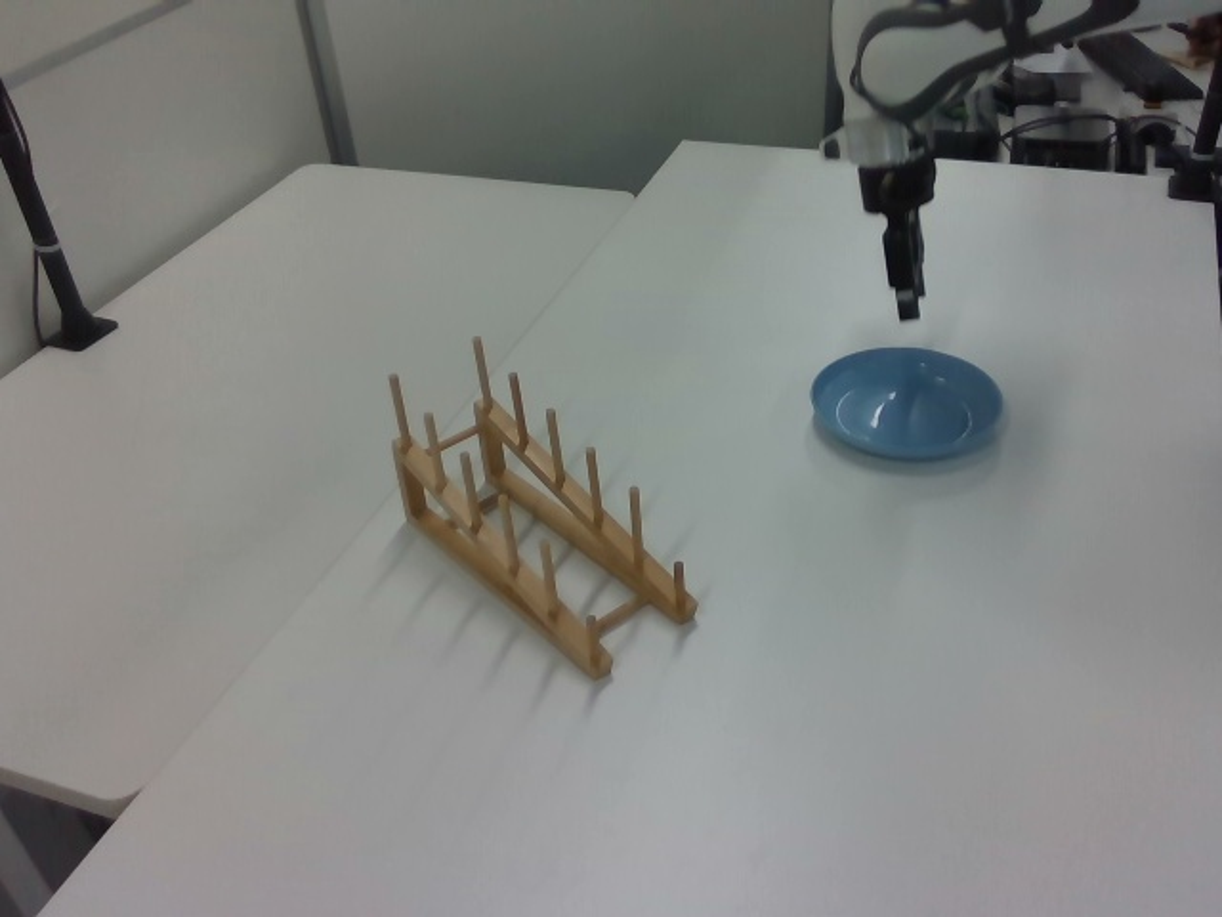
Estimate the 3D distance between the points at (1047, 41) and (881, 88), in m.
0.15
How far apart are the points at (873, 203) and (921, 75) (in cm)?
20.4
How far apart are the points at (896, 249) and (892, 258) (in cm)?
1.1
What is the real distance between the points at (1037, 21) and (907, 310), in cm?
34.7
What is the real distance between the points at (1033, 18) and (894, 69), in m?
0.13
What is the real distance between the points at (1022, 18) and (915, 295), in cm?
33.3
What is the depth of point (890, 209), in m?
1.23
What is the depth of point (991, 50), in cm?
101.1
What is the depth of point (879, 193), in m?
1.23
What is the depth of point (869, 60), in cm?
107.1
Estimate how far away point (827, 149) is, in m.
1.28
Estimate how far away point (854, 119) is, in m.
1.21
